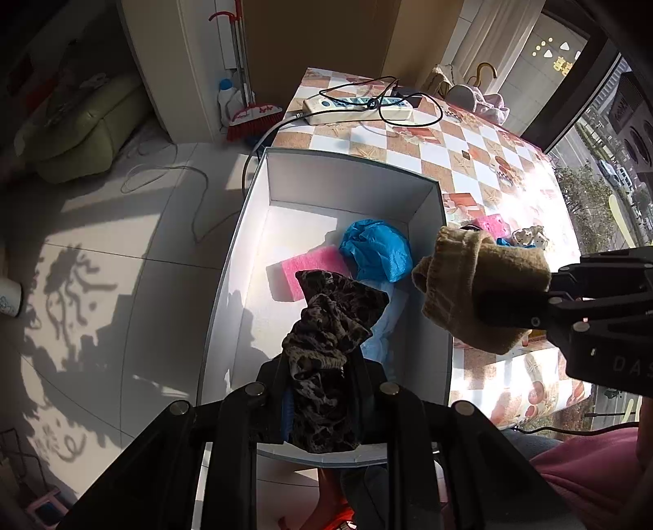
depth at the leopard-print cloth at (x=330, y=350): 9.7 centimeters
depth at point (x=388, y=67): 67.7 centimeters
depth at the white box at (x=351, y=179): 28.3 centimeters
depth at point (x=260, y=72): 84.9 centimeters
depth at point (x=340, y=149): 38.3 centimeters
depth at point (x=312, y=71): 47.0 centimeters
